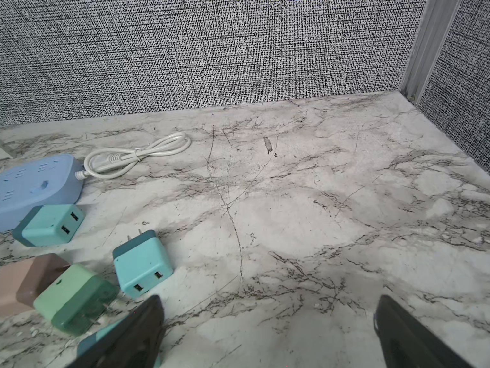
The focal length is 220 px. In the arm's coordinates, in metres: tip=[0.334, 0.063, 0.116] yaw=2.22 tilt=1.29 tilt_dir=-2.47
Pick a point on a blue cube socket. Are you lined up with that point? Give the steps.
Blue cube socket: at (26, 190)
Where the gripper would land if lowered straight down: (279, 362)
Offset right in the picture ~ -0.309 m
Offset up in the picture ~ 0.160 m
Picture right, in the arm's axes = (cos(yaw), sin(yaw)) = (cos(2.22), sin(2.22)) = (-0.605, 0.797)
Picture up, in the arm's axes = (-sin(yaw), cos(yaw)) = (-0.797, -0.605)
Move = offset right * picture right + offset up * picture up = -0.309 * (-0.605, 0.797) + 0.160 * (-0.797, -0.605) = (0.059, -0.343) m
New position = tip + move = (0.334, 0.063) + (0.059, -0.343) = (0.393, -0.280) m
Length of the move = sqrt(0.059**2 + (-0.343)**2) = 0.348 m
Lined up (within 0.02 m)? 0.348 >= 0.02, so no
